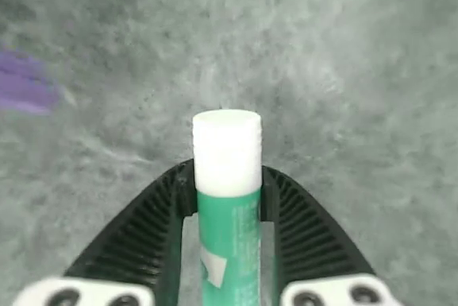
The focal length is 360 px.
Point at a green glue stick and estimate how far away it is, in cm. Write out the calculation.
Location: (225, 162)
Edge pixels: (198, 207), (259, 207)
Span in the image = 259 − 198 = 61 px
True span ≈ 2.0 cm
Depth = focal length × true span ÷ span in the image = 360 × 2.0 ÷ 61 = 11.8 cm
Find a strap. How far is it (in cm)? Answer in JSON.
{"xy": [18, 83], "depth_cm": 14.0}
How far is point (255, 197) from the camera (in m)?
0.118
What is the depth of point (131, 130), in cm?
14.7
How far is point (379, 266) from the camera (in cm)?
16.4
